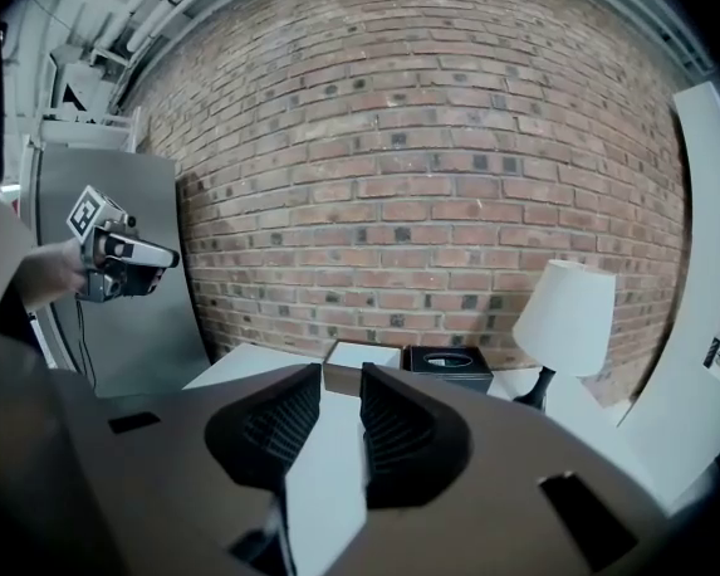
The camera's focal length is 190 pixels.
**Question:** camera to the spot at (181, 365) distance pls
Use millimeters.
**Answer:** Approximately 569 mm

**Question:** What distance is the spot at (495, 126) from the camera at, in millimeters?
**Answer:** Approximately 327 mm

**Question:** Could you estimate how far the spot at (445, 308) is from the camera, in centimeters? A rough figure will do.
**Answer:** Approximately 50 cm

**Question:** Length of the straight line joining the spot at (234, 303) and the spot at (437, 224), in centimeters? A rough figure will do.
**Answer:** Approximately 75 cm

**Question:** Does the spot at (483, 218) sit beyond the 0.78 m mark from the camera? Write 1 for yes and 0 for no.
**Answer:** 0

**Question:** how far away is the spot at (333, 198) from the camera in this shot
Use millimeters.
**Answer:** Approximately 465 mm

